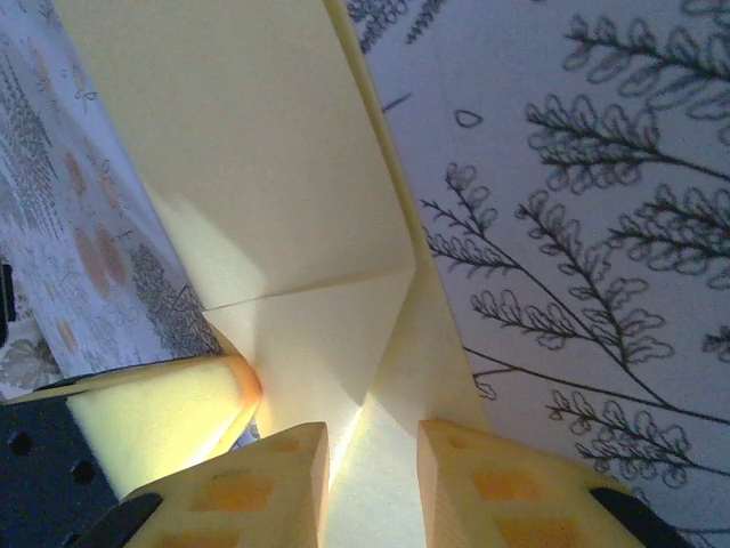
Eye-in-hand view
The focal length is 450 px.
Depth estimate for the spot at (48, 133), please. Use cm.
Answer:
20.7 cm
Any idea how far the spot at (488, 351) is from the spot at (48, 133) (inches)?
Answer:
9.1 in
